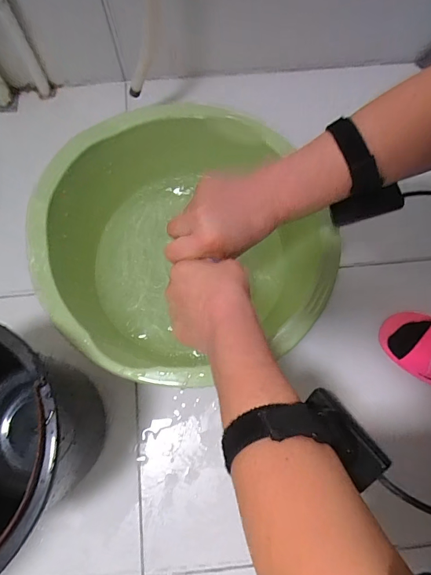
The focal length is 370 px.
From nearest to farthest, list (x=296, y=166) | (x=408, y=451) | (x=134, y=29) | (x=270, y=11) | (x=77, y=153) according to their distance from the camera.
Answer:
(x=296, y=166) < (x=77, y=153) < (x=408, y=451) < (x=134, y=29) < (x=270, y=11)

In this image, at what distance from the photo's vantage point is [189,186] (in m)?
0.609

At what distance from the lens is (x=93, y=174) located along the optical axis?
1.653ft

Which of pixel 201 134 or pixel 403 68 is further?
pixel 403 68

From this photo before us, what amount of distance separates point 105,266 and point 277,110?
517 millimetres

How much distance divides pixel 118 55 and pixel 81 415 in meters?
0.617

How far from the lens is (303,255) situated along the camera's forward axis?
1.752 feet

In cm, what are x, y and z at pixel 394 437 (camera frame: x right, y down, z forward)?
(25.8, 21.7, 54.2)

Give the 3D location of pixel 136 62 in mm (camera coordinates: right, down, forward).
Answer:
(-142, -403, 673)

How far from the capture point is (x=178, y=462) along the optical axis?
1.755ft

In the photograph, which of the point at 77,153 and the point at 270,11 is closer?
the point at 77,153

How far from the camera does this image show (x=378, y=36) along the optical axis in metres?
0.597

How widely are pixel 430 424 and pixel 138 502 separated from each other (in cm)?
42.9

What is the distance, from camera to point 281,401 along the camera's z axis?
0.248 metres

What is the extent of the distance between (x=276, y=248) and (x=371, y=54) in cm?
41.3

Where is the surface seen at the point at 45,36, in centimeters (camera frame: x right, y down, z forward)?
(-31.0, -45.8, 68.4)

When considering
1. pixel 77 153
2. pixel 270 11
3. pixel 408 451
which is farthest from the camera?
pixel 270 11

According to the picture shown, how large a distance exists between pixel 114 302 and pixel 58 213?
0.148m

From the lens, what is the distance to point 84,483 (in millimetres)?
528

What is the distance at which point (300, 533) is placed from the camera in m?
0.188

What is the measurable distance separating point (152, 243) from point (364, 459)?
450mm

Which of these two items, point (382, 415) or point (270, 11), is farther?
point (270, 11)

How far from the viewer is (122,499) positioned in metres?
0.523
